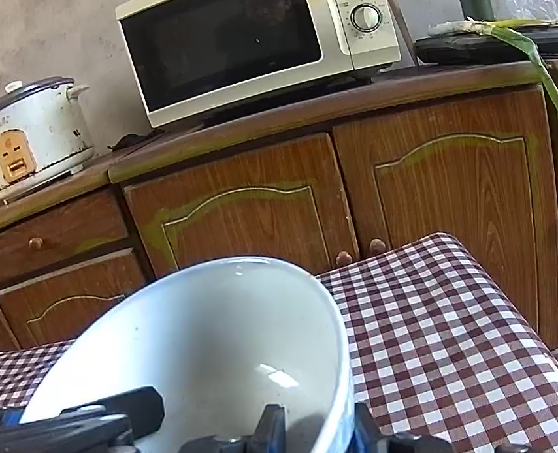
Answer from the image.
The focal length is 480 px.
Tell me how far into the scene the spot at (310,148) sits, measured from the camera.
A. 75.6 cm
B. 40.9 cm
A.
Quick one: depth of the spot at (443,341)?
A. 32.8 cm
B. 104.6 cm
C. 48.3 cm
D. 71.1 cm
C.
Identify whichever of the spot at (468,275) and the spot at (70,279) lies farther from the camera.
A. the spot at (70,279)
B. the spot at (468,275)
A.
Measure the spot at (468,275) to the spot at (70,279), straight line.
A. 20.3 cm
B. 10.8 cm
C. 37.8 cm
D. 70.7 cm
D.
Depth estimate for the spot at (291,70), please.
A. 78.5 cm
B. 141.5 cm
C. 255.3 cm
A.
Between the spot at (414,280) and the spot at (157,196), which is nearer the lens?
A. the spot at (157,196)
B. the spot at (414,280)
B.
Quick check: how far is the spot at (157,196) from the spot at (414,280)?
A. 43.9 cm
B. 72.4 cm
A.
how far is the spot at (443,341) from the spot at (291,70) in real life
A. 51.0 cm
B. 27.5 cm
A.
